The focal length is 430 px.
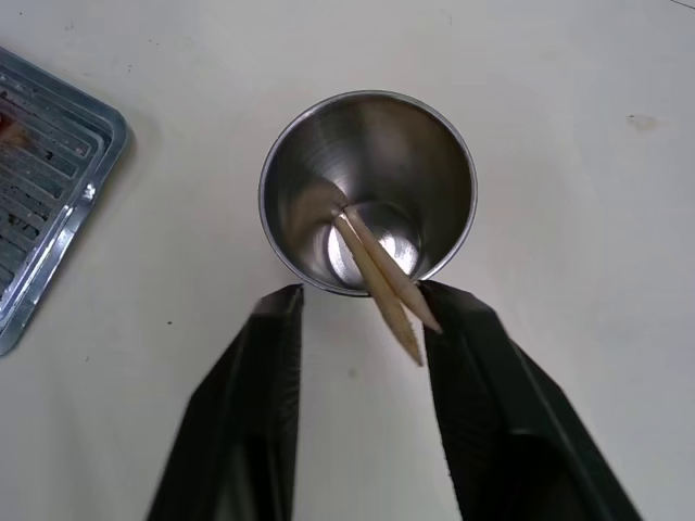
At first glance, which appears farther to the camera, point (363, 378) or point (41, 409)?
point (41, 409)

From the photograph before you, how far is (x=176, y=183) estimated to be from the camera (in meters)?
0.227

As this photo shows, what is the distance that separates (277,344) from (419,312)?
32 millimetres

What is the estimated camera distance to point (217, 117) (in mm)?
232

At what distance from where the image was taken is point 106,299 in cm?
22.1

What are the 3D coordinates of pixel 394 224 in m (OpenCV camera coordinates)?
(0.023, -0.016, 0.186)

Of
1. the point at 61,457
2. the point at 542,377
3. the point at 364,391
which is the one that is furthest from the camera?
the point at 61,457

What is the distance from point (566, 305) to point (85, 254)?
242mm

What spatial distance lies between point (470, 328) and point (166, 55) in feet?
0.806

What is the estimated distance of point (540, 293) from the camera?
19.6 cm

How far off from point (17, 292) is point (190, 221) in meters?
0.096

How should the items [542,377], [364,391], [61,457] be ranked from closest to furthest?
[542,377], [364,391], [61,457]

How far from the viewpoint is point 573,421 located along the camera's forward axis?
2.40 inches

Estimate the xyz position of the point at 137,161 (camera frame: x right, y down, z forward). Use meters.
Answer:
(-0.111, -0.054, 0.231)

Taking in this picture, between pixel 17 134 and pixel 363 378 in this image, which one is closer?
pixel 363 378

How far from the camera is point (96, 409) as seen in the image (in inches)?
8.42

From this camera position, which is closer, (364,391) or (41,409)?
(364,391)

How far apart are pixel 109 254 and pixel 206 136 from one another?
0.267 ft

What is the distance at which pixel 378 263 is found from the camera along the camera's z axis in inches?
4.58

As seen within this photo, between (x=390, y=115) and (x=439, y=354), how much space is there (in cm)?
9.0

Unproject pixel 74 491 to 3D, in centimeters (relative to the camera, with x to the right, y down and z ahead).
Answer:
(-13.2, 11.4, 20.9)

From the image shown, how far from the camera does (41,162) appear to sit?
0.229m

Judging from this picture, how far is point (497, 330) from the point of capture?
7.1cm
